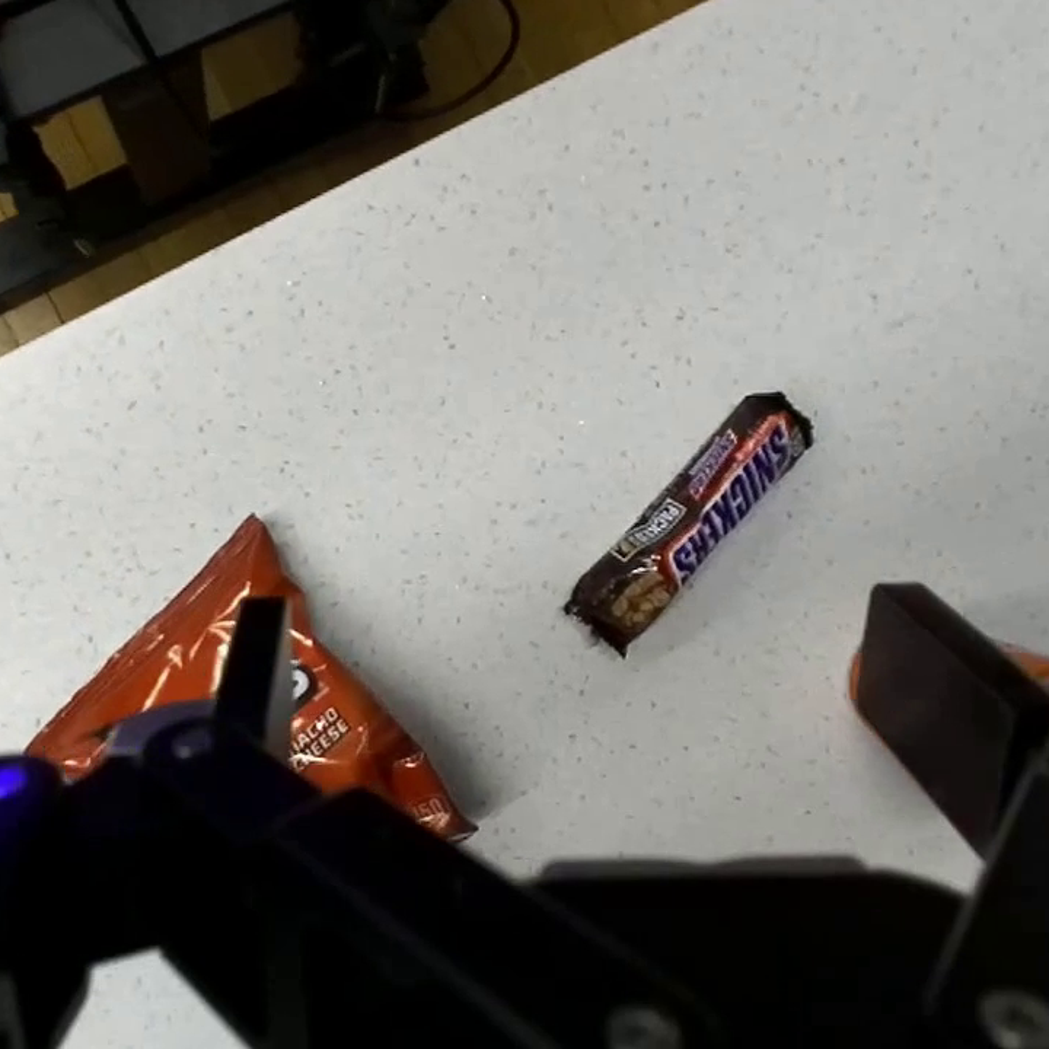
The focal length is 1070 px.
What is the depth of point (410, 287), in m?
0.440
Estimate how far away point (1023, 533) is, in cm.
48.8
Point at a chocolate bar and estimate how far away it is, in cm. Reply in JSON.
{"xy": [624, 592], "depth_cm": 43.8}
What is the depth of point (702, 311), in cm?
45.8
